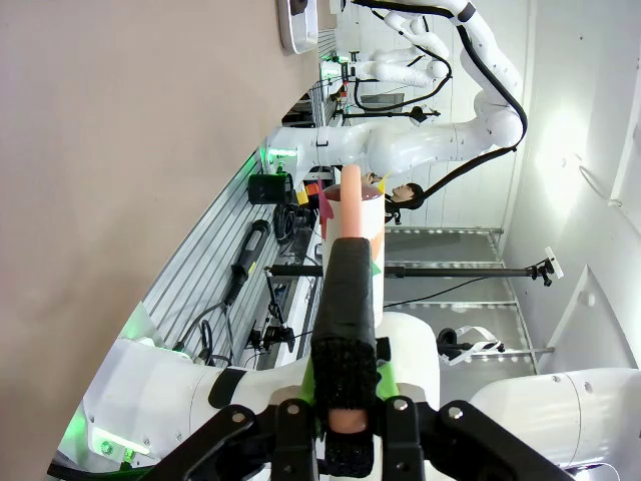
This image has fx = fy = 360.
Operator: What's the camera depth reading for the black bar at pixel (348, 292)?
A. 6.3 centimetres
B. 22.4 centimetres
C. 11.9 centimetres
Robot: C.
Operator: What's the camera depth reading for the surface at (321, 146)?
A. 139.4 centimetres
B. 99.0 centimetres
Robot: B.
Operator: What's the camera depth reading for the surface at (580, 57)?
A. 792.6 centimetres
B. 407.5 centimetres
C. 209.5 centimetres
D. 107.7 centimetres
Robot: C.
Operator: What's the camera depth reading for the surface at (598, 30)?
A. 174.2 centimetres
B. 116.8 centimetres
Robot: A.
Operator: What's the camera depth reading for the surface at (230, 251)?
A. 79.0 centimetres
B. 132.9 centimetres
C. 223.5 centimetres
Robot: A.
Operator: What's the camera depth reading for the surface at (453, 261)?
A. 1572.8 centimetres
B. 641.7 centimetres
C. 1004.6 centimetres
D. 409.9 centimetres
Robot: D.
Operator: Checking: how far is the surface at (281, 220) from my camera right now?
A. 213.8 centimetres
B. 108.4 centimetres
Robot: B.
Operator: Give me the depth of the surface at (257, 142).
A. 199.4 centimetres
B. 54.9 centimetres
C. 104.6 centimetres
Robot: B.
